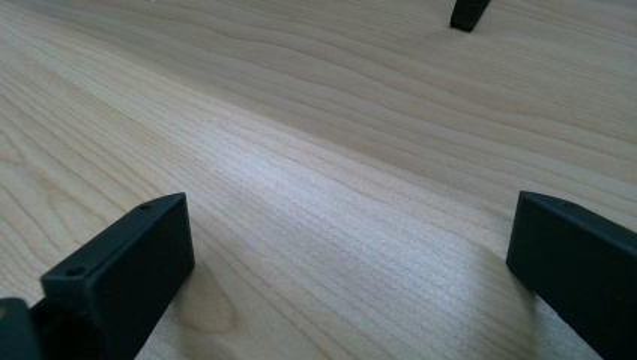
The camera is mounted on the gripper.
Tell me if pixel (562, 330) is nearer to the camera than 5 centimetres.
no
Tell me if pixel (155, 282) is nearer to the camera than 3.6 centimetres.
no
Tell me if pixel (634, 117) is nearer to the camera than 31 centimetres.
yes
